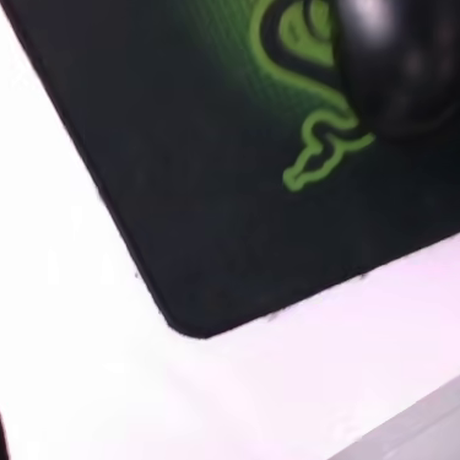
**Where's the mouse at column 412, row 44 relative to the claw, left or right?
(a) left
(b) right**
b

**How far is the mouse at column 412, row 44 from where the picture was taken?
(a) 45.7cm
(b) 8.3cm
(c) 14.7cm
(d) 25.9cm**
d

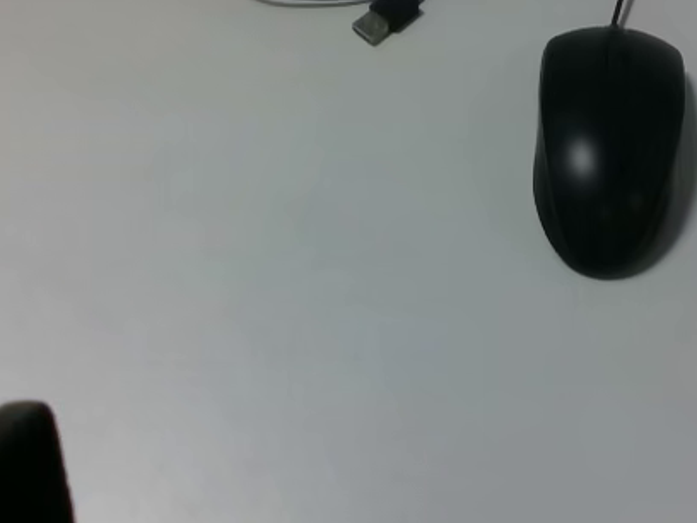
**Where's the USB plug at column 385, row 16 relative to the claw, left or right?
(a) left
(b) right**
a

**How far is the USB plug at column 385, row 16 from where the picture was taken?
(a) 45.9cm
(b) 31.5cm**
a

